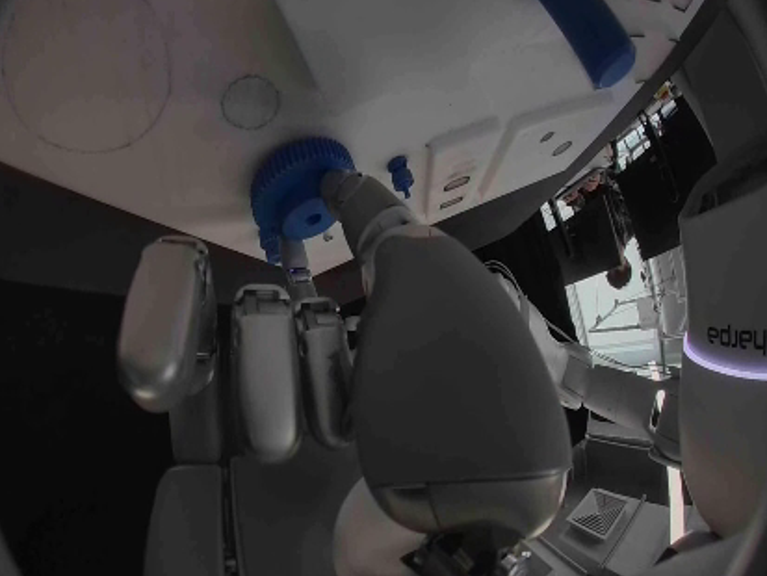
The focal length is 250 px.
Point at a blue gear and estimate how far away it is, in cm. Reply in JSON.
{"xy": [285, 192], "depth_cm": 12.8}
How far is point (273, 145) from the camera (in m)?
0.11
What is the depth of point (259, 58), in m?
0.07
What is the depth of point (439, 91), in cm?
10.7
